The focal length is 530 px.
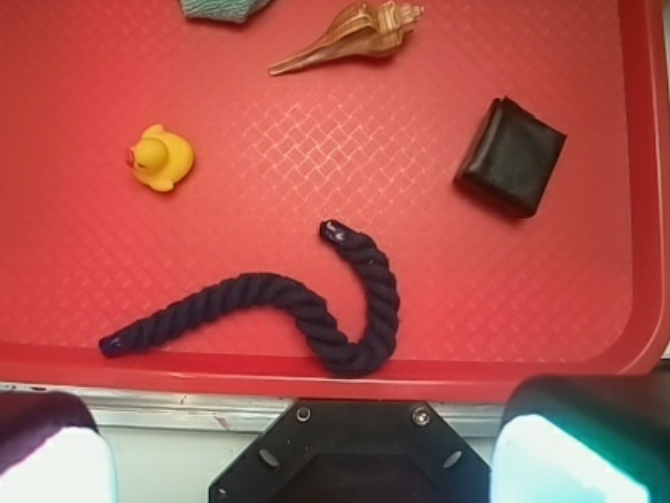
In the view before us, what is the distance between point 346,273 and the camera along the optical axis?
294 millimetres

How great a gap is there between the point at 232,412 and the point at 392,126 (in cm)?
18.2

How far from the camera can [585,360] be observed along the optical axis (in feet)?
0.992

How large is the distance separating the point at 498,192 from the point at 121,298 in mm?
213

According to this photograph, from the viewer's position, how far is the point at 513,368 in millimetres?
294

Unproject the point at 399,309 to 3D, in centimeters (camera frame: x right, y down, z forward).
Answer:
(3.5, 3.2, 29.5)

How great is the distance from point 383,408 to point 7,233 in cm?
22.9

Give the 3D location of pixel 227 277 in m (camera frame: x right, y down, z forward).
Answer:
(-0.059, 0.014, 0.289)

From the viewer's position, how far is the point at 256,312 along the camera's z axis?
288 millimetres

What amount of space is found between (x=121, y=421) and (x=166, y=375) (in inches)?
1.64

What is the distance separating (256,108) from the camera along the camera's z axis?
0.297 m

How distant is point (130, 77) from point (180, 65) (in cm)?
3.0

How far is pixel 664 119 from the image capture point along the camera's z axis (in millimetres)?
302

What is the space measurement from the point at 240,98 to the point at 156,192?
7.1cm

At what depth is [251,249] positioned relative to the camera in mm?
291

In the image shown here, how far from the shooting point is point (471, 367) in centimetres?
29.3

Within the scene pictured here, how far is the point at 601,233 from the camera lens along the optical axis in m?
0.308

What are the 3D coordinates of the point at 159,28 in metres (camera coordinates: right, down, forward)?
(-0.101, -0.131, 0.296)
